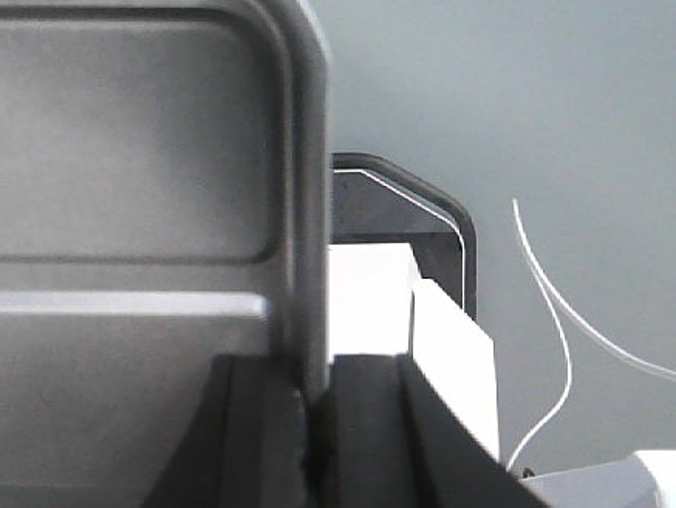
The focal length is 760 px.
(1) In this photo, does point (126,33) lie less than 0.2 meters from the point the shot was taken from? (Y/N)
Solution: Y
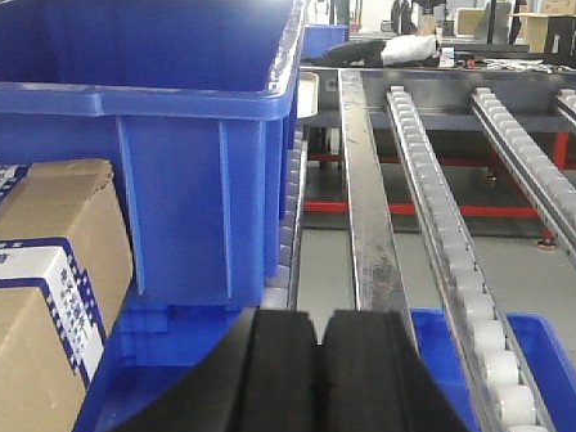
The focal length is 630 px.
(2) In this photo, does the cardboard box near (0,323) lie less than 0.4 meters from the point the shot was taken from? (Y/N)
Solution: Y
